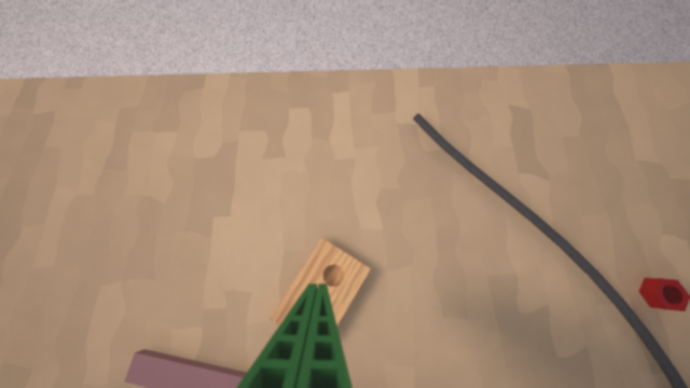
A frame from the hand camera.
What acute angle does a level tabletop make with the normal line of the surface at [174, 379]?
90 deg
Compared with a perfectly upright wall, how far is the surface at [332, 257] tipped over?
90 deg
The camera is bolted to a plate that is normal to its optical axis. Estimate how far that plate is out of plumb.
74 deg
